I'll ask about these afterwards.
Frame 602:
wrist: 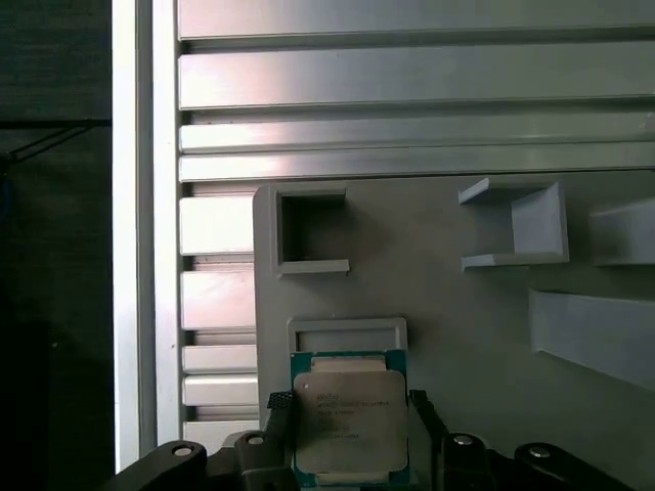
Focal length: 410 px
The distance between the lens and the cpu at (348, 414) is 15.1 centimetres.
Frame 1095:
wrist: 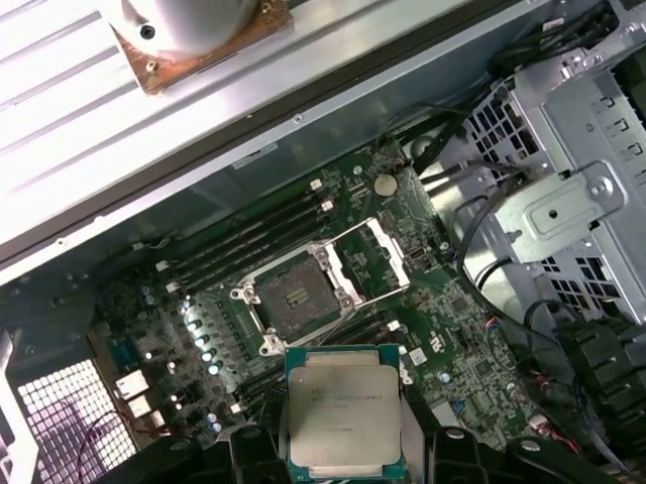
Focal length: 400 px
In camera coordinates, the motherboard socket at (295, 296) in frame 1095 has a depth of 34.9 centimetres.
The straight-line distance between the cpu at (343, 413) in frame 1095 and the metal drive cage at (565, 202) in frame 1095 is 21.9 centimetres.
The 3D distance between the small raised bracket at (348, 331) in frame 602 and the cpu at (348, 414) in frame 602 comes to 5.1 centimetres.
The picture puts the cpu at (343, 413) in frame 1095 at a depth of 15.3 centimetres.
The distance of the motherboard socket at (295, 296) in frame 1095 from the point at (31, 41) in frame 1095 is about 35.9 centimetres.
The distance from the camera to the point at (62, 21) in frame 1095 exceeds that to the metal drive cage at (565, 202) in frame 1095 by 11.6 centimetres.
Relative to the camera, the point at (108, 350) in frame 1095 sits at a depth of 33.6 centimetres.
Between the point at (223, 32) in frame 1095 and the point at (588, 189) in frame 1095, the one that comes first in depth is the point at (588, 189) in frame 1095.
